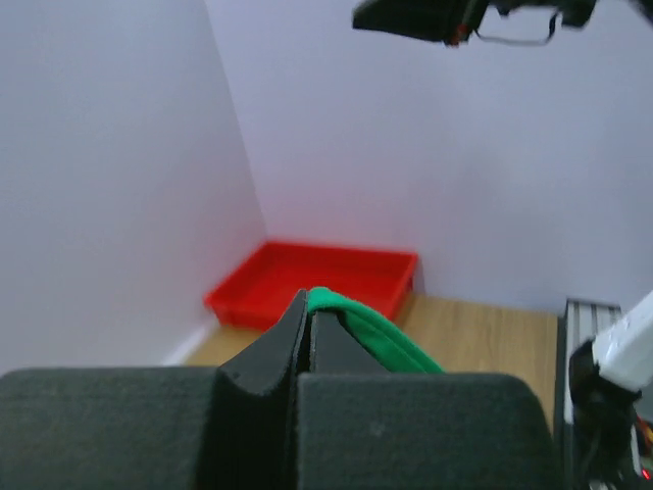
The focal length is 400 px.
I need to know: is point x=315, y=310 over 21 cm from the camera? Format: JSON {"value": false}
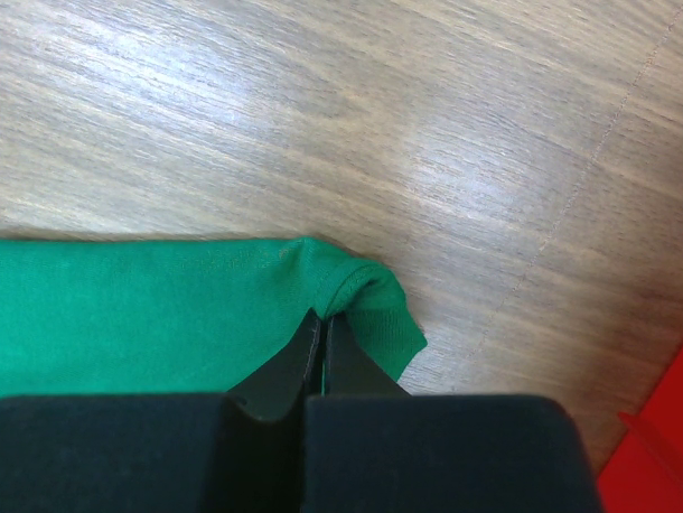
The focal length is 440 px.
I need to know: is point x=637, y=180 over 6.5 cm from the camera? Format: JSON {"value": true}
